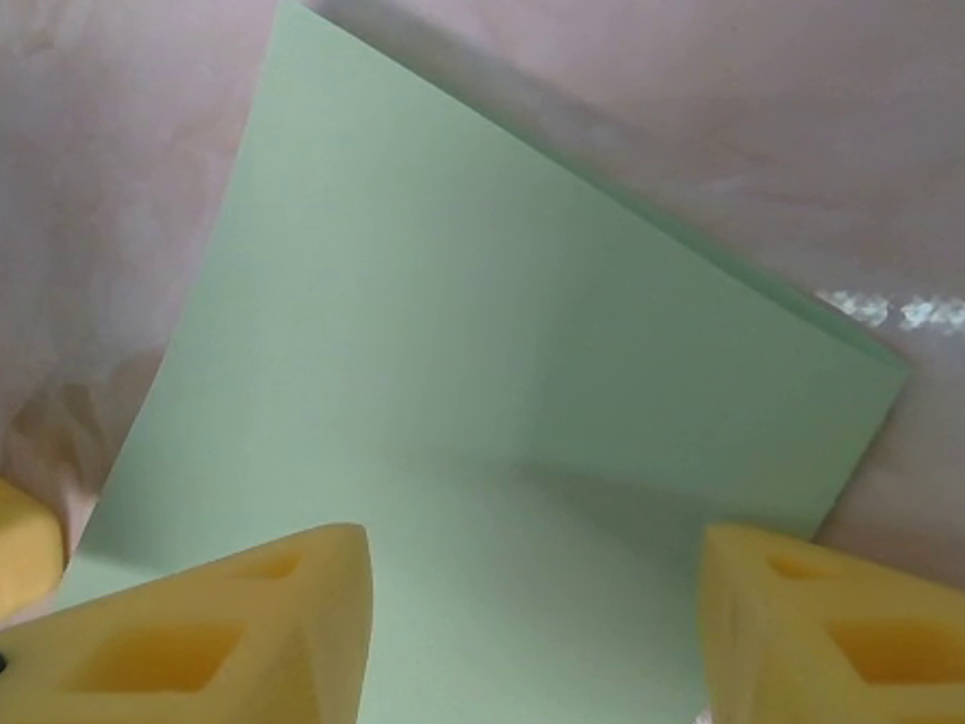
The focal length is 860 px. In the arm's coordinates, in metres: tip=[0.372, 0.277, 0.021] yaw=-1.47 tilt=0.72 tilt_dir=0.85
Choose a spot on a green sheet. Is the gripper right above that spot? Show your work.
Green sheet: at (456, 352)
Spot straight below the gripper: (578, 542)
Gap right in the image ~ -0.017 m
Gap up in the image ~ 0.022 m
Image right, in the arm's axes = (cos(yaw), sin(yaw)) = (cos(-1.47), sin(-1.47)) = (0.101, -0.995)
Image up, in the arm's axes = (-sin(yaw), cos(yaw)) = (0.995, 0.101)
Move = gap right * image right + gap up * image up = -0.017 * (0.101, -0.995) + 0.022 * (0.995, 0.101) = (0.020, 0.019) m
Target = tip + move = (0.372, 0.277) + (0.020, 0.019) = (0.392, 0.296) m
Length of the move = sqrt(0.020**2 + 0.019**2) = 0.028 m
Lined up (within 0.02 m)? 0.028 >= 0.02, so no
